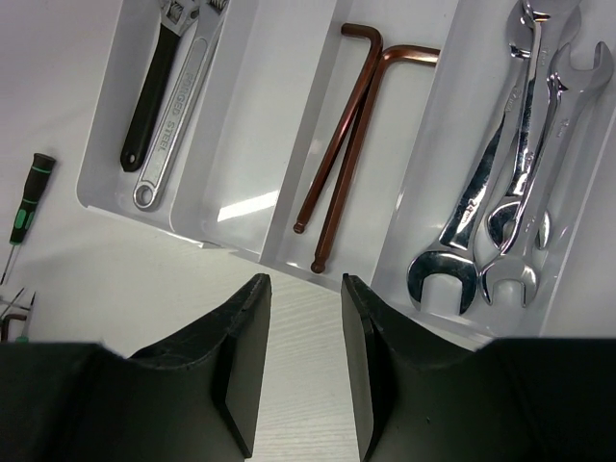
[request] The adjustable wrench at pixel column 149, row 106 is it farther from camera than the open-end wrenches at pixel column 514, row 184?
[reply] yes
